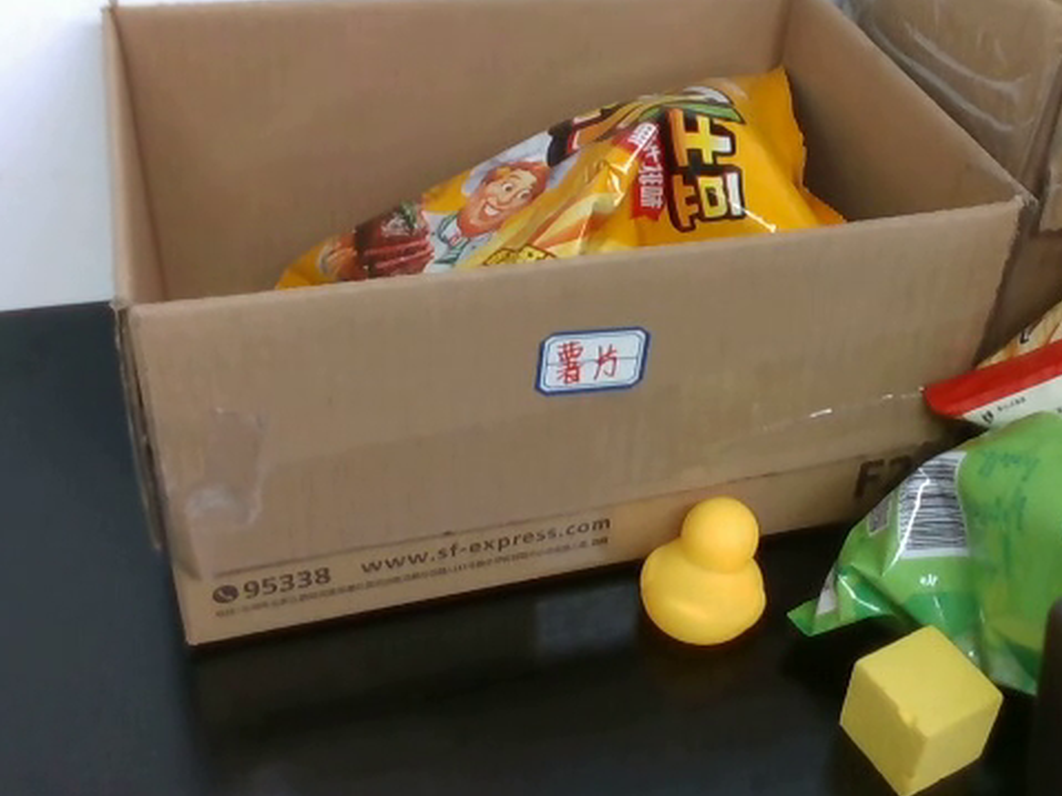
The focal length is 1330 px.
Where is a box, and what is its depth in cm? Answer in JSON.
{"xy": [355, 451], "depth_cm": 44.8}
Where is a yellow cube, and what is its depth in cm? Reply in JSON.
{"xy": [918, 710], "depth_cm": 45.2}
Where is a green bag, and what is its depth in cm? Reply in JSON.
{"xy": [1045, 511], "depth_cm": 45.2}
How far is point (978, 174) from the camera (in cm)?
51.1
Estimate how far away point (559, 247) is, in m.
0.524
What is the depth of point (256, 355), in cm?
41.0
